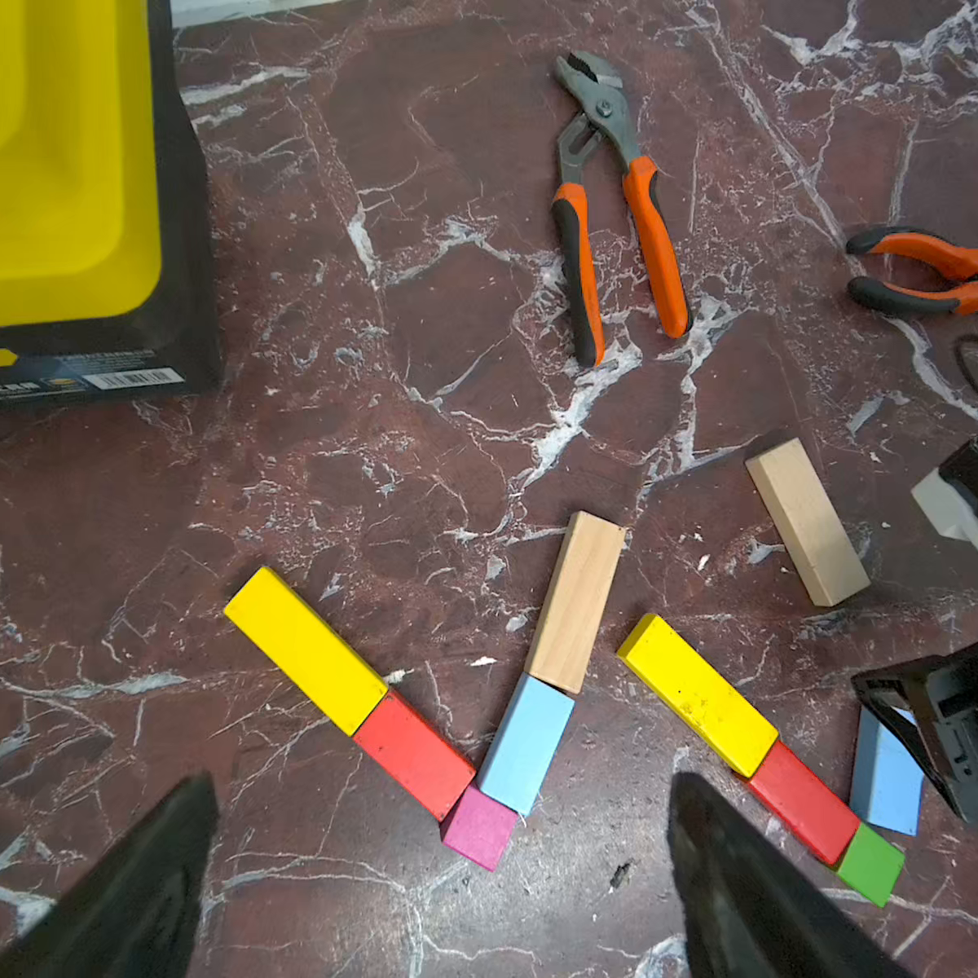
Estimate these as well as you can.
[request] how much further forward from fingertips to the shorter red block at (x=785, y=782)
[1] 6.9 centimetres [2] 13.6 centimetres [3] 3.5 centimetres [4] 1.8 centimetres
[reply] 2
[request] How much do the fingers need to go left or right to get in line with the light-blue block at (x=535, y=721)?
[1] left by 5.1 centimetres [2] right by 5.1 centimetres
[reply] 2
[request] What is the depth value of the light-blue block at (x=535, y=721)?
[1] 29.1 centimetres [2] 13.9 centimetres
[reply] 1
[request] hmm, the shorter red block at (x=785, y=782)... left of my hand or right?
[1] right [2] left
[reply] 1
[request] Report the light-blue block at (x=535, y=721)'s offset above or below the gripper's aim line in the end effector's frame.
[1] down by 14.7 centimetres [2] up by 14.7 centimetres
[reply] 1
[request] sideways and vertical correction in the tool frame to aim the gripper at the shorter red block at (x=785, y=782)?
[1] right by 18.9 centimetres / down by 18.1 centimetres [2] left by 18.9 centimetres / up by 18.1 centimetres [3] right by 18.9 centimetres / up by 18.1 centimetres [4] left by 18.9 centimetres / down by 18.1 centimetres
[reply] 1
